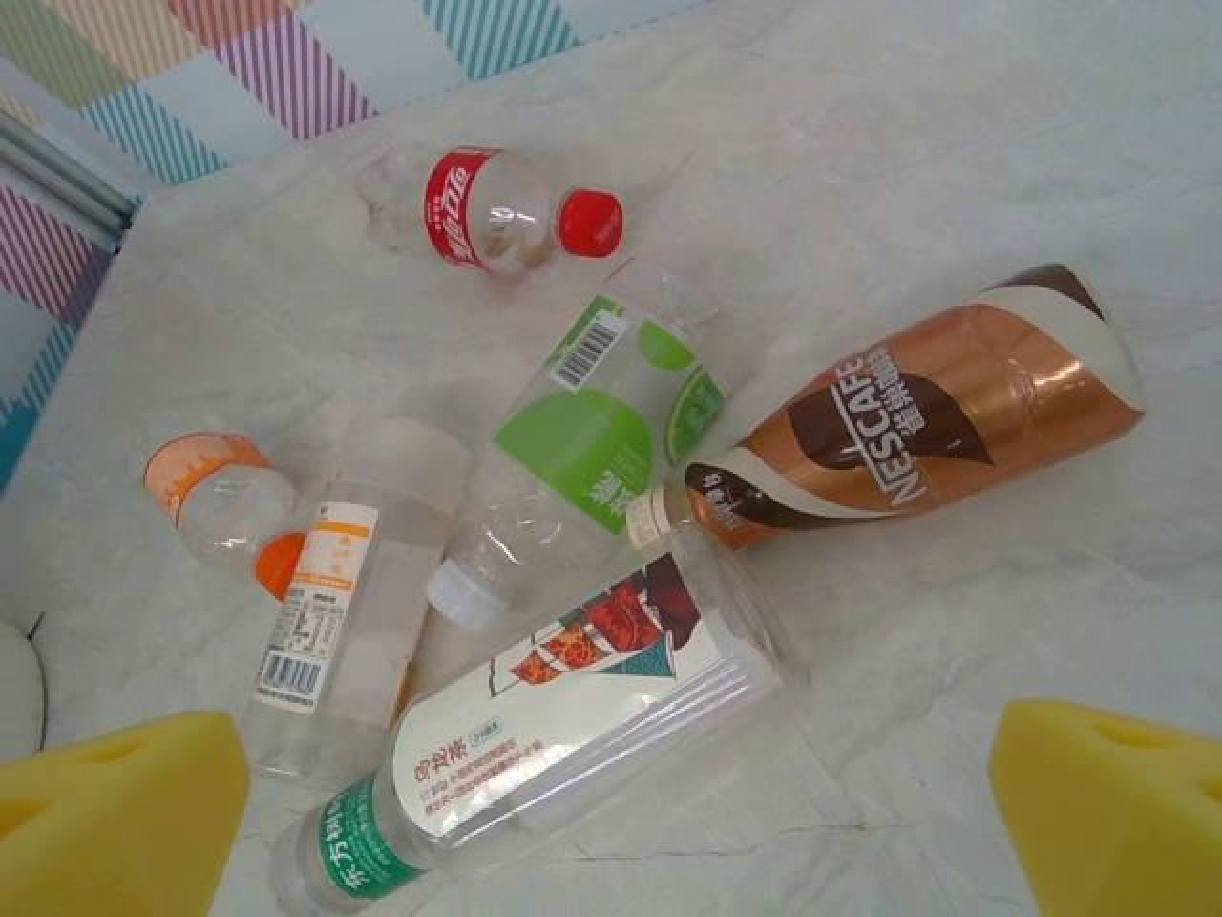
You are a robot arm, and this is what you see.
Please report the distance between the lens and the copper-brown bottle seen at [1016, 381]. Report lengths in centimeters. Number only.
21

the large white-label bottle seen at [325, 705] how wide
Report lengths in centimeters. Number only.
6

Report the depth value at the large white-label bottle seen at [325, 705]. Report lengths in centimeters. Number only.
28

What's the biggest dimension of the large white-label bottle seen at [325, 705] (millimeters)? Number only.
148

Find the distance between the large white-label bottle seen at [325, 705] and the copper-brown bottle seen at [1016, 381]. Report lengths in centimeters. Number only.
26

